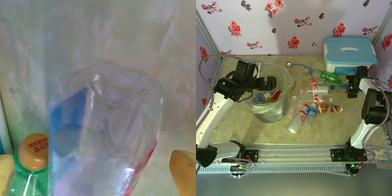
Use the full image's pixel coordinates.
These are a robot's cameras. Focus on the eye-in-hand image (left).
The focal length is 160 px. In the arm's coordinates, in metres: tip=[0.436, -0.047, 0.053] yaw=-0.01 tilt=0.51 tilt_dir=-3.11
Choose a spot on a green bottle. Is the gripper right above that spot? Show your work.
Green bottle: at (32, 153)
Going straight down, the gripper lands at: (104, 142)
Offset right in the image ≈ -0.056 m
Offset up in the image ≈ -0.022 m
Image right, in the arm's axes = (cos(yaw), sin(yaw)) = (cos(-0.01), sin(-0.01)) = (1.000, -0.010)
Image up, in the arm's axes = (-sin(yaw), cos(yaw)) = (0.010, 1.000)
Move = offset right · image right + offset up · image up = -0.056 · (1.000, -0.010) + (-0.022) · (0.010, 1.000) = (-0.056, -0.021) m
New position = tip + move = (0.436, -0.047) + (-0.056, -0.021) = (0.380, -0.068) m
Distance to move = √((-0.056)² + (-0.021)²) = 0.060 m
Lined up (within 0.02 m)? 0.060 ≥ 0.02, so no
